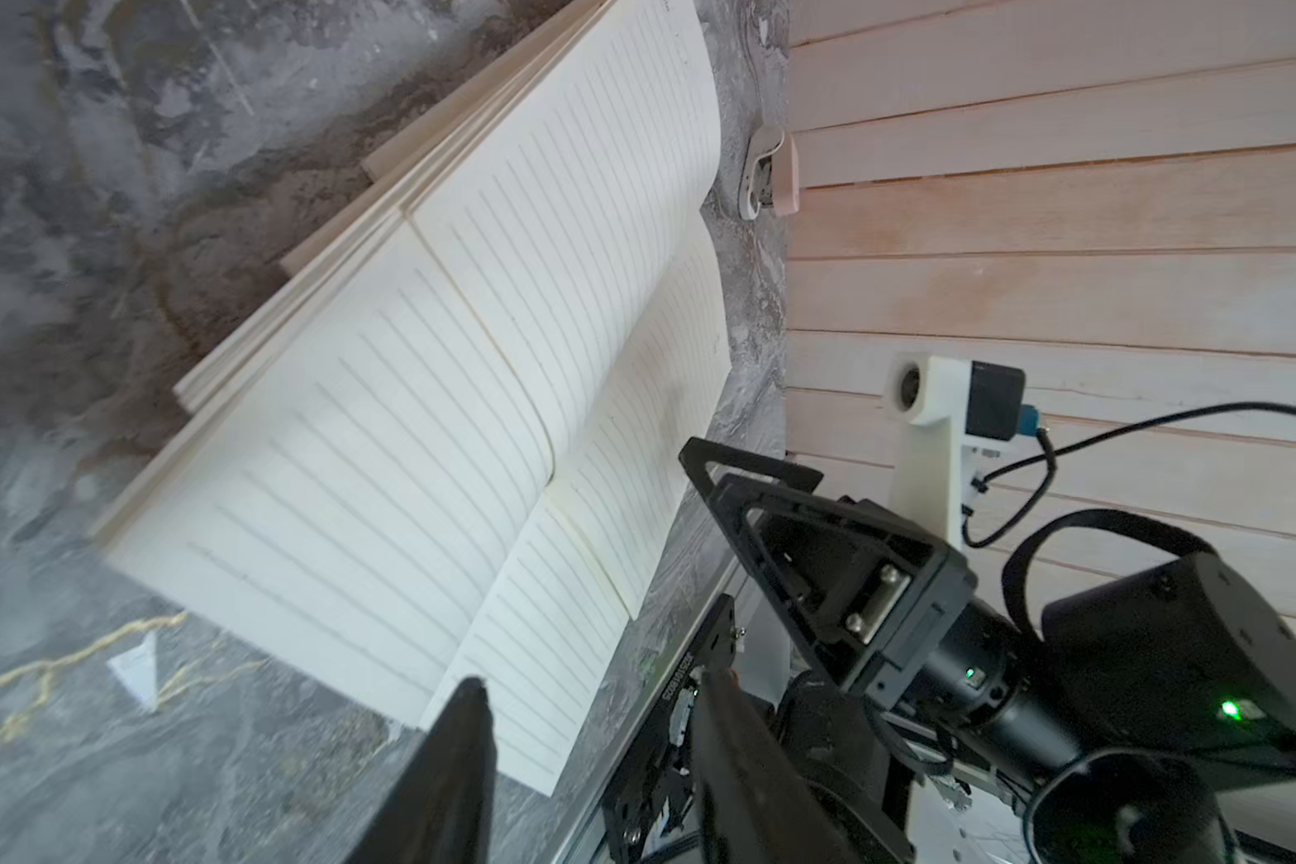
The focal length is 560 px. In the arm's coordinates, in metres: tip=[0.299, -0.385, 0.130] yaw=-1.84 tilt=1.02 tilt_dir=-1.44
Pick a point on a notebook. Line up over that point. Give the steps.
Notebook: at (460, 354)
Where the gripper would land: (324, 568)
Offset right in the picture ~ 0.048 m
Offset up in the picture ~ 0.047 m
Picture right, in the arm's axes = (cos(yaw), sin(yaw)) = (cos(-1.84), sin(-1.84)) = (-0.266, -0.964)
Picture up, in the arm's axes = (-sin(yaw), cos(yaw)) = (0.964, -0.266)
Move = offset right * picture right + offset up * picture up = 0.048 * (-0.266, -0.964) + 0.047 * (0.964, -0.266) = (0.033, -0.059) m
New position = tip + move = (0.299, -0.385) + (0.033, -0.059) = (0.332, -0.444) m
Distance to move = sqrt(0.033**2 + (-0.059)**2) = 0.068 m
Lined up already (within 0.02 m)? 0.068 >= 0.02, so no
